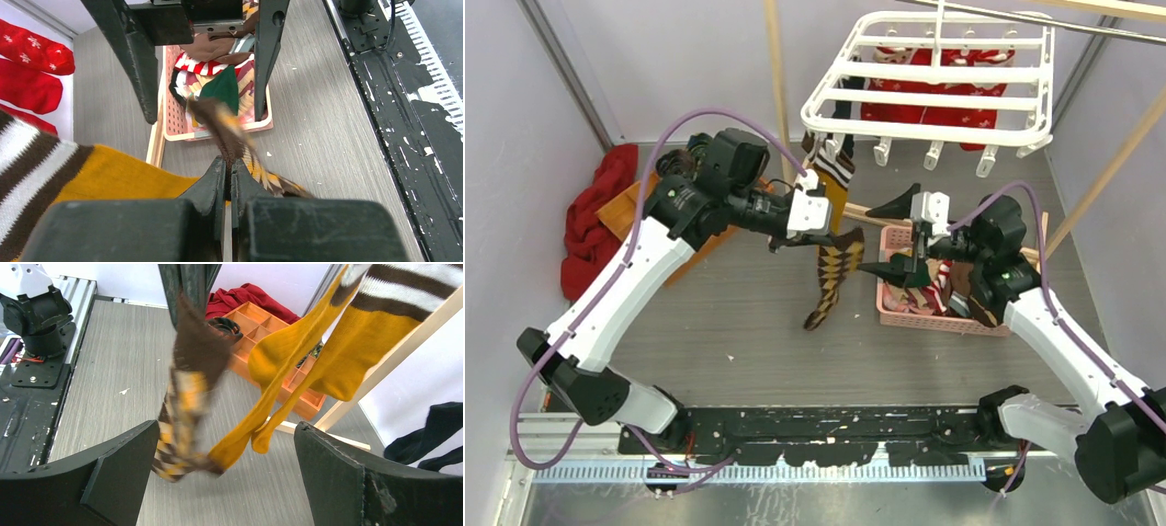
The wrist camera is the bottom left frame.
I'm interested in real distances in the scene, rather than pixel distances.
Q1. What's the as-the-crow-flies distance from the spot at pixel (138,444) to the spot at pixel (298,444)?
A1. approx 9.0 cm

Q2. Measure how far the spot at pixel (424,420) and the spot at pixel (40,441) are from each other.
A2. About 75.6 cm apart.

Q3. When you look at this photo, can you tell me which of the two, the spot at pixel (138,444) or the spot at pixel (40,441), is positioned farther away from the camera that took it?
A3. My answer is the spot at pixel (40,441).

Q4. From where the camera stands, is the spot at pixel (48,512) or the spot at pixel (313,479) closer?
A4. The spot at pixel (48,512) is closer to the camera.

Q5. Range to the spot at pixel (424,420)?
A5. 51.9 cm.

Q6. Work out how far the spot at pixel (313,479) is from the spot at pixel (48,512).
A6. I'd say 10.5 cm.

